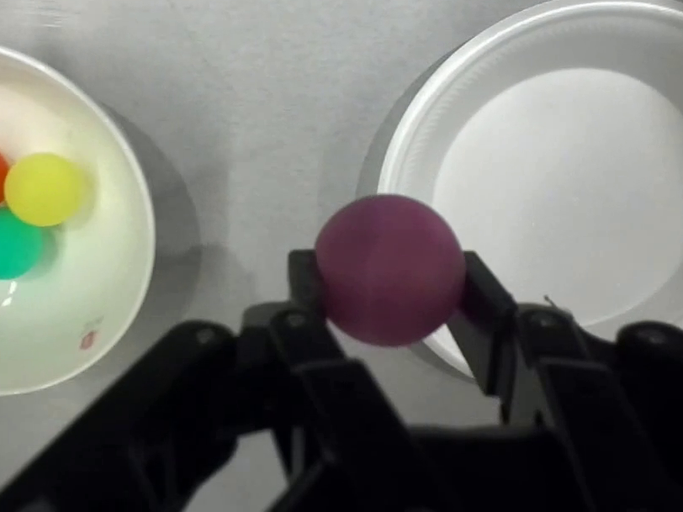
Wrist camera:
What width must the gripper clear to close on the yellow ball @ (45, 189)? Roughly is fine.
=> ~42 mm
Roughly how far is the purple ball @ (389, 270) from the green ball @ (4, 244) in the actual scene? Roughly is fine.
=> ~243 mm
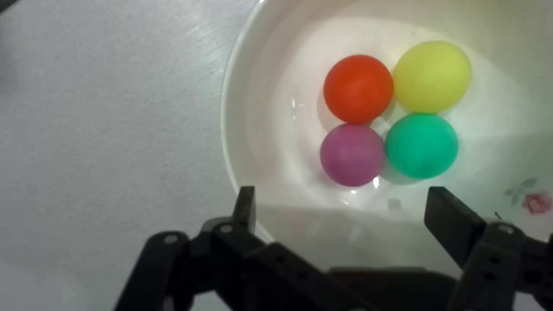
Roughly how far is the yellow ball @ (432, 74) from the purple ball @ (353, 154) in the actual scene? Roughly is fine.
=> ~59 mm
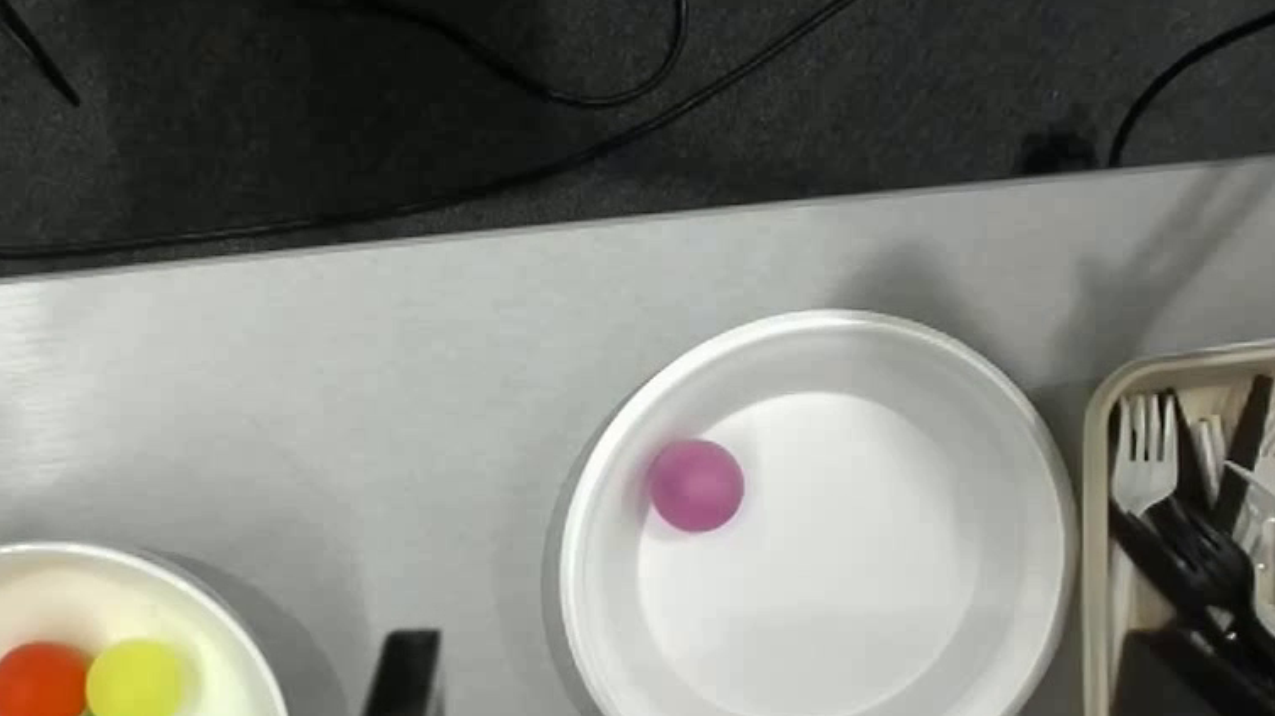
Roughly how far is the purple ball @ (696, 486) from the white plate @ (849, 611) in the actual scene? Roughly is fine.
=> ~108 mm
